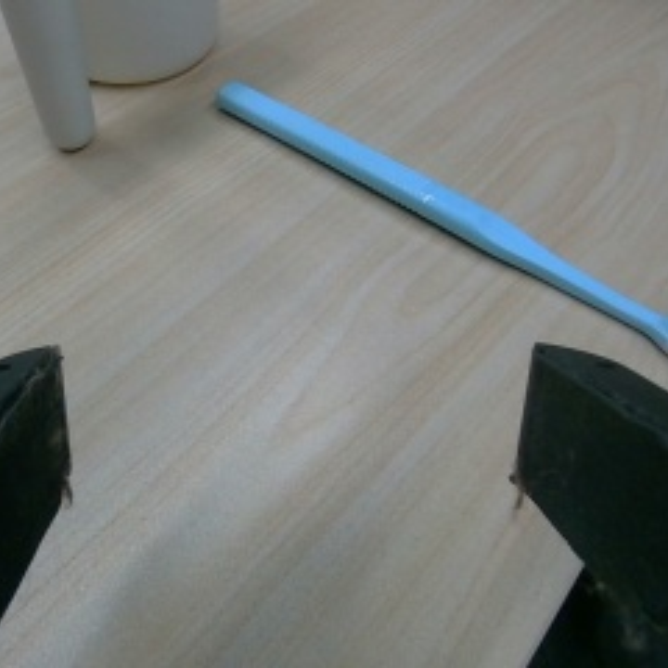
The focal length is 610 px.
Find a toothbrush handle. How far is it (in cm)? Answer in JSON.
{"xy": [388, 176], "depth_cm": 18.6}
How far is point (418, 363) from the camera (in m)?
0.155
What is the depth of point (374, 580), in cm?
12.4
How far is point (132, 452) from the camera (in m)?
0.140
